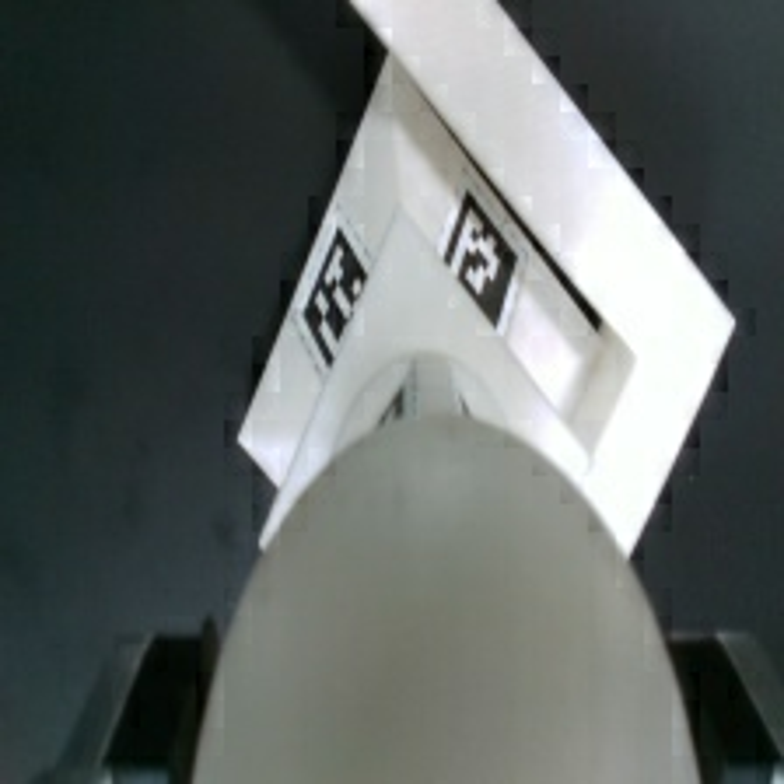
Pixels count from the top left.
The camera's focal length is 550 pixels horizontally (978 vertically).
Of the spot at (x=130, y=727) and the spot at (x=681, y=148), the spot at (x=130, y=727) is higher.
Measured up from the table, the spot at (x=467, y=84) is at 0.031 m.
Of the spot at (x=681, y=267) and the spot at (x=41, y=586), the spot at (x=681, y=267) is higher.
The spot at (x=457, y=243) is 0.018 m above the table.
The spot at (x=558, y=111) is 0.031 m above the table.
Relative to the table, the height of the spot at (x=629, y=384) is 0.030 m.
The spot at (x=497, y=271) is 0.017 m above the table.
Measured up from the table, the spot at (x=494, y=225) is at 0.015 m.
